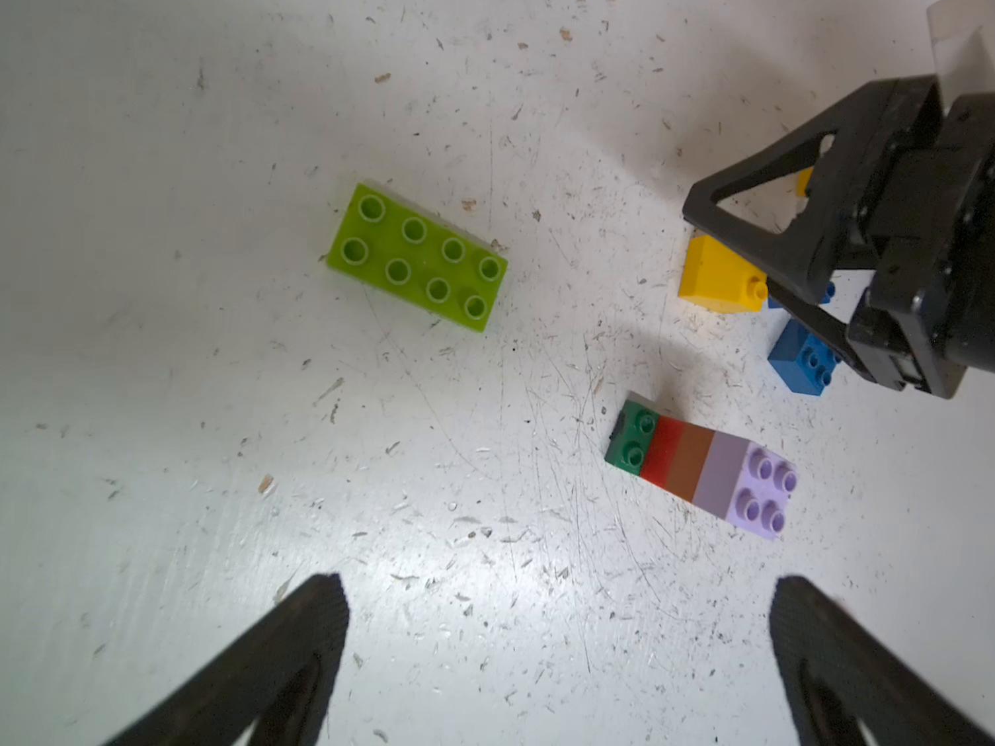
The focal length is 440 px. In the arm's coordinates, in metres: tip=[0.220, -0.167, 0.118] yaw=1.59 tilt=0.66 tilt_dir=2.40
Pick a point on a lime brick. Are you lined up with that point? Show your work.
Lime brick: pixel (417, 256)
Spot straight below the gripper: (442, 474)
Error right in the picture ≈ -0.011 m
Error up in the picture ≈ 0.083 m
Picture right, in the arm's axes = (cos(yaw), sin(yaw)) = (cos(1.59), sin(1.59)) = (-0.019, 1.000)
Picture up, in the arm's axes = (-sin(yaw), cos(yaw)) = (-1.000, -0.019)
Move = error right * picture right + error up * picture up = -0.011 * (-0.019, 1.000) + 0.083 * (-1.000, -0.019) = (-0.083, -0.013) m
Target = tip + move = (0.220, -0.167) + (-0.083, -0.013) = (0.137, -0.180) m
Distance to move = sqrt((-0.083)^2 + (-0.013)^2) = 0.084 m
Lined up (within 0.02 m)? 0.084 >= 0.02, so no
